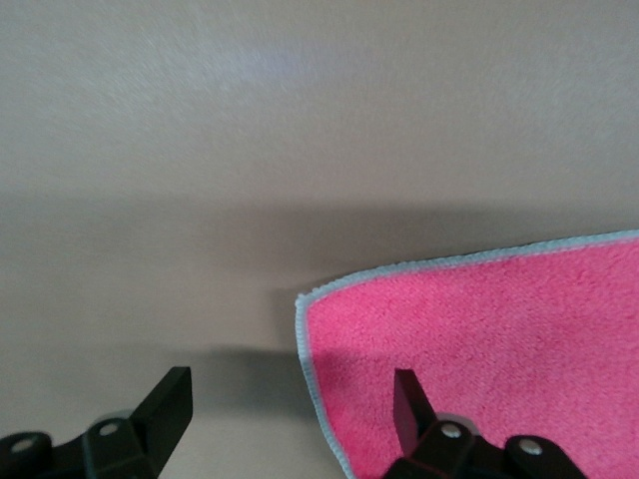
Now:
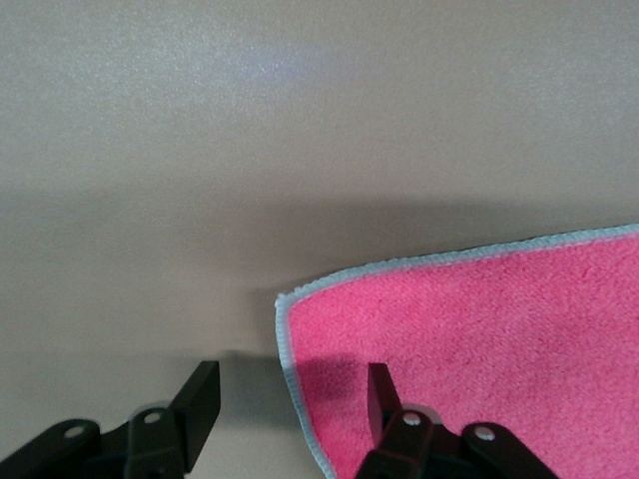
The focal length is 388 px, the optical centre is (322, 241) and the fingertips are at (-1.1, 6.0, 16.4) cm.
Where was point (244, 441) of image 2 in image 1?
[263, 430]
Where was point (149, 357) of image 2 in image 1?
[175, 352]
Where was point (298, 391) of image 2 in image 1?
[314, 384]
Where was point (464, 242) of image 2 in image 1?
[468, 247]
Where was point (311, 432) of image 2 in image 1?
[326, 422]
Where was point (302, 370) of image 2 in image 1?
[318, 364]
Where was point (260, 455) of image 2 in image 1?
[277, 444]
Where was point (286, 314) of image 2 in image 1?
[304, 313]
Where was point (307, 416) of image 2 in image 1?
[322, 407]
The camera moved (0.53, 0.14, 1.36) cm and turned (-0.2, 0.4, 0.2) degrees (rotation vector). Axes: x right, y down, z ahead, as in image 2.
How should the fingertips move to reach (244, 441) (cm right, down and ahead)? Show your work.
In image 1: (263, 430)
Lens distortion: small
Without the rotation = (263, 430) rotated by (0.2, -0.4, -0.2) degrees = (261, 429)
Disparity in x = 261 − 244 = 17 px
Pixels from centre = 261 − 322 = -61 px
Depth = (focal length × move right − pixels from centre × move ahead) ÷ disparity = (388 × 0.53 − (-61) × 1.36) ÷ 17 = (205.64 − (-82.96)) ÷ 17 = 288.6 ÷ 17 = 17.0 cm
Right of the camera ≈ -3.5 cm
Down from the camera ≈ 8.9 cm
Offset = (right, down, depth) − fingertips = (-3.5, 8.9, 17.0) − (-1.1, 6.0, 16.4) = (-2.4, 2.9, 0.6) cm
Would closing now pinch that exact spot? no
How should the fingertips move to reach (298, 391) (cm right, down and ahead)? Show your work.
In image 1: (314, 384)
Lens distortion: small
Without the rotation = (314, 384) rotated by (0.2, -0.4, -0.2) degrees = (312, 383)
Disparity in x = 312 − 298 = 14 px
Pixels from centre = 312 − 322 = -10 px
Depth = (focal length × move right − pixels from centre × move ahead) ÷ disparity = (388 × 0.53 − (-10) × 1.36) ÷ 14 = (205.64 − (-13.6)) ÷ 14 = 219.24 ÷ 14 = 15.7 cm
Right of the camera = (x − centre x) × depth ÷ focal length = (298 − 322) × 15.7 ÷ 388 = -1.0 cm
Down from the camera = (y − centre y) × depth ÷ focal length = (391 − 241) × 15.7 ÷ 388 = 6.1 cm
Offset = (right, down, depth) − fingertips = (-1.0, 6.1, 15.7) − (-1.1, 6.0, 16.4) = (0.1, 0.1, -0.7) cm
Would closing now pinch that exact spot? yes
